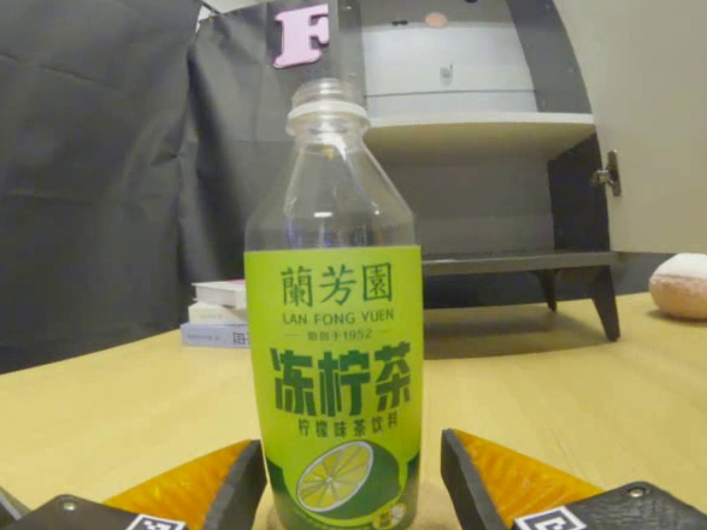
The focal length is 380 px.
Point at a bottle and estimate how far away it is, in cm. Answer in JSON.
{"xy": [334, 345], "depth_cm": 10.9}
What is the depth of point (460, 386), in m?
0.358
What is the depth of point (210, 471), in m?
0.108
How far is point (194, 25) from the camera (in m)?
1.324
